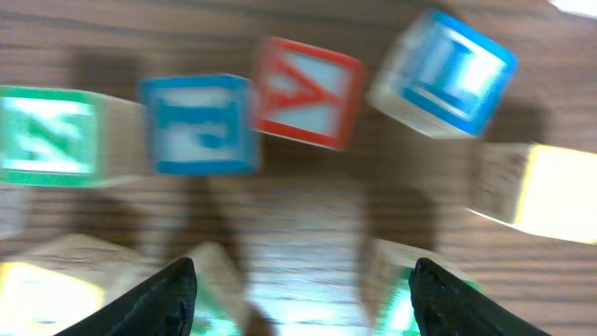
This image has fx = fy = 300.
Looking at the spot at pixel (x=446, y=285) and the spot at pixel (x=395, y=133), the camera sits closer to the spot at pixel (x=446, y=285).
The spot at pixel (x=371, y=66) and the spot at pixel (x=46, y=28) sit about 131 mm from each other.
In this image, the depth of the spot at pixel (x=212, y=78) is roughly 94 mm.
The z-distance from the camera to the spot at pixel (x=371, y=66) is 126 mm.
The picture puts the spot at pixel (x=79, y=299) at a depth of 96 mm.
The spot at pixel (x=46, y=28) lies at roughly 119 mm from the camera.
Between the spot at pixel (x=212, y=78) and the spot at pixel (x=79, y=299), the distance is 82 mm.
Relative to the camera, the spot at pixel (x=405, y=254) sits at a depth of 119 mm.
